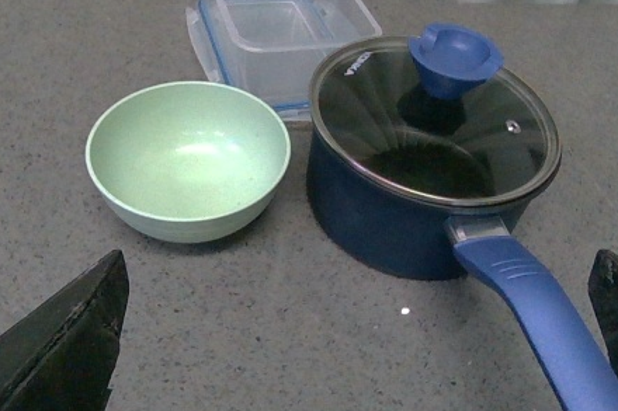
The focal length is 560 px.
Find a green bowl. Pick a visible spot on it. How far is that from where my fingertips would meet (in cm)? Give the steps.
Where the fingertips would meet: pixel (346, 264), depth ~ 10.0 cm
Green bowl: pixel (187, 159), depth ~ 42.5 cm
Forward = object depth - fingertip depth = 42.5 - 10.0 = 32.5 cm
Right of the fingertips ~ -9.5 cm
Down from the fingertips ~ -0.7 cm
Total distance = sqrt(forward**2 + right**2 + down**2) = sqrt(32.5**2 + (-9.5)**2 + (-0.7)**2) = 33.9 cm
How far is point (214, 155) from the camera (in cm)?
42.9
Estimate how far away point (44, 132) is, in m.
0.45
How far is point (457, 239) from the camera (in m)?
0.32
